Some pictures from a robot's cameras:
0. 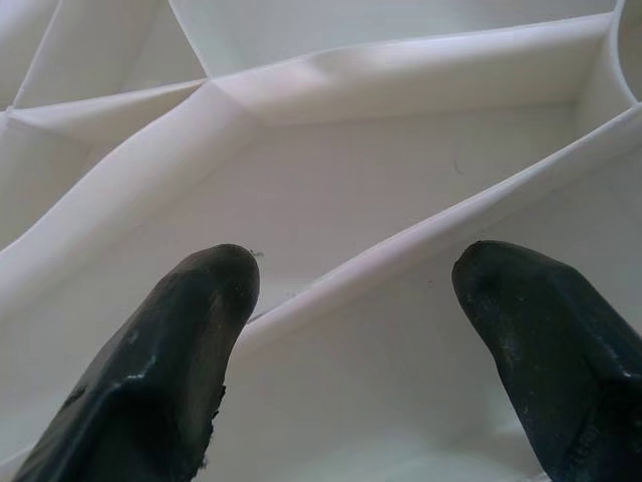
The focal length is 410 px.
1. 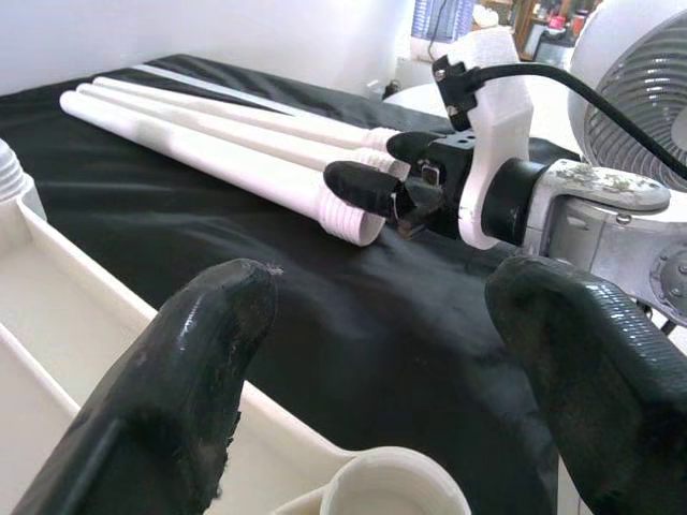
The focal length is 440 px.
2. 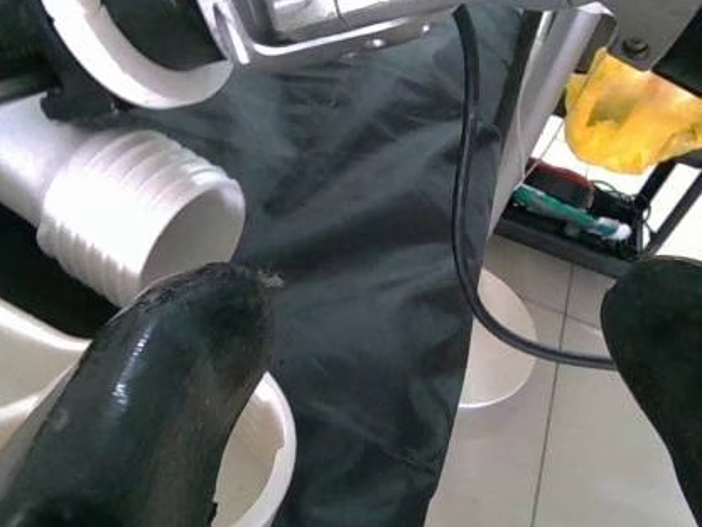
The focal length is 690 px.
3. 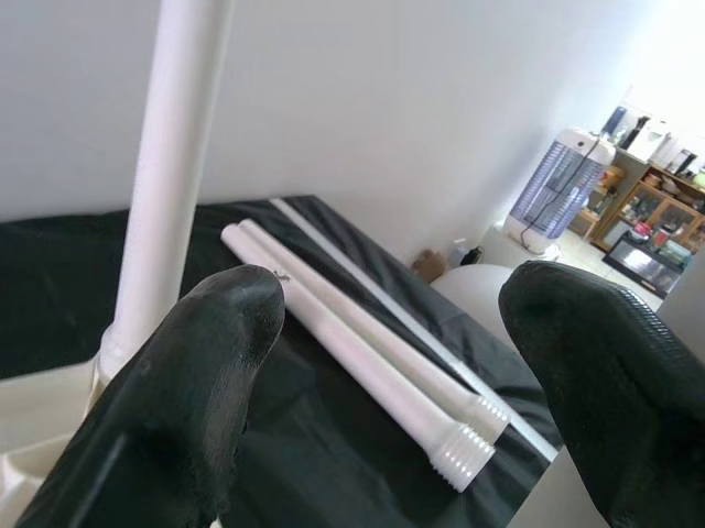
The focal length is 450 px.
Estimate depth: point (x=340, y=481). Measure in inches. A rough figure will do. 13 in.
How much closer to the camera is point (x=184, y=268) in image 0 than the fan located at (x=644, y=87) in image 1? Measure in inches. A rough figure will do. 16 in.
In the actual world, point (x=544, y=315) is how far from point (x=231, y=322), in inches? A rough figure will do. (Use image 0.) 2 in.
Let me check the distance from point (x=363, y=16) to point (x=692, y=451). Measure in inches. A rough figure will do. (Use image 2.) 4 in.
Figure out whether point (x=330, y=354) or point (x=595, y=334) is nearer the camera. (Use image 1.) Point (x=595, y=334).
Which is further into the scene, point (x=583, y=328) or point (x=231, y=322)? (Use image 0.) Point (x=231, y=322).
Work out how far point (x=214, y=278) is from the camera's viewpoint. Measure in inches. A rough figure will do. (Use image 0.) 3 in.
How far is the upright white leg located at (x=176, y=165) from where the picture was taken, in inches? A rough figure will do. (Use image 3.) 9 in.
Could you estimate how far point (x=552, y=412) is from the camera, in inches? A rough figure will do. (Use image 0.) 3 in.
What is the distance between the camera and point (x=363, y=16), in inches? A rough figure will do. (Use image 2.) 5 in.
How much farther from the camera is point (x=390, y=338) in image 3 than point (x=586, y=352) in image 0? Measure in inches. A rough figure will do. 16 in.
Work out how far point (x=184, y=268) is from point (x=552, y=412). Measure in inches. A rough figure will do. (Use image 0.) 3 in.
